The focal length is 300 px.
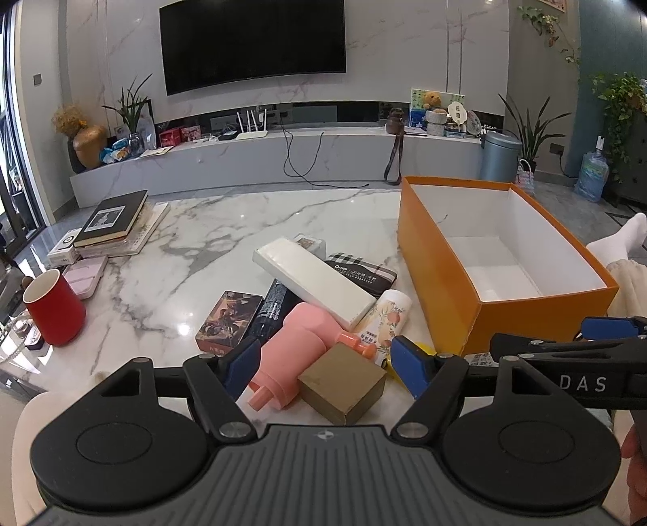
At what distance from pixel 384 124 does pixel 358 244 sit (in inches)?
65.40

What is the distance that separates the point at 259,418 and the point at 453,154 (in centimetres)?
191.6

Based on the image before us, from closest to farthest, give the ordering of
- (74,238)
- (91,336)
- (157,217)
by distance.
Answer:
(91,336) → (74,238) → (157,217)

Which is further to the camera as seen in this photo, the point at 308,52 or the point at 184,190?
the point at 184,190

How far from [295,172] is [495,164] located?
125.0 cm

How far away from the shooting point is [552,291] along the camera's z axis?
354mm

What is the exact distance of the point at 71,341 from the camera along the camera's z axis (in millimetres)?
331

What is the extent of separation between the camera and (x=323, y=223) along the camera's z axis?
57.4 cm

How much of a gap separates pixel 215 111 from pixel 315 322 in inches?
78.98

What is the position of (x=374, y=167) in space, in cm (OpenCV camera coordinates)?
(30.8, -63.5, 179.2)

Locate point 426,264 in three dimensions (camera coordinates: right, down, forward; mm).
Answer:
(123, -6, 353)

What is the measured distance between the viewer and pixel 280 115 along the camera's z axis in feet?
5.999

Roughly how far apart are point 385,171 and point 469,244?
143.3 centimetres

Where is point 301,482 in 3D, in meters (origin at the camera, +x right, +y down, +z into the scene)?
(-0.004, 0.038, 0.044)

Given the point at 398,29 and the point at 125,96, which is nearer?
the point at 398,29

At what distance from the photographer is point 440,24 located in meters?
1.381

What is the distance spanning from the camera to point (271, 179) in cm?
184.0

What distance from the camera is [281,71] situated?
1.565 metres

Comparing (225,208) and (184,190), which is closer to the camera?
(225,208)

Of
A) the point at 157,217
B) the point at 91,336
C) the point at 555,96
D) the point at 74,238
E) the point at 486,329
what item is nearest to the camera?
the point at 486,329

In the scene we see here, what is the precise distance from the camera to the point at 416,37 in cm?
145.4

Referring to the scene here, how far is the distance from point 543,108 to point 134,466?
7.896ft

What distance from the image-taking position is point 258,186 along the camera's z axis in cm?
183.2
